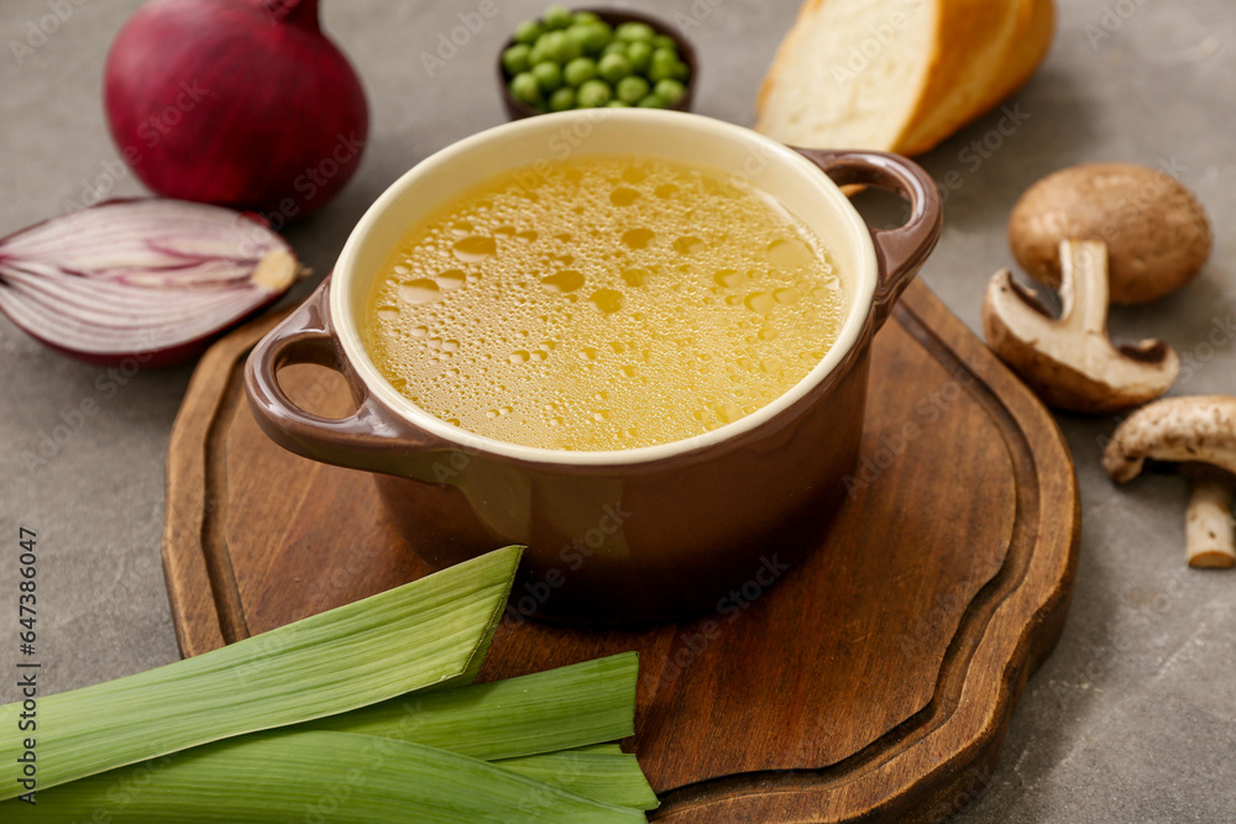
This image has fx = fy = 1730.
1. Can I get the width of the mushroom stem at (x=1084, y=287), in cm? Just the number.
1.2
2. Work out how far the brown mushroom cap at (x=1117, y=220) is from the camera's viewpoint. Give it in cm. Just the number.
44.8
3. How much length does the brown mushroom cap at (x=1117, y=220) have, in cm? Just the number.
5.2
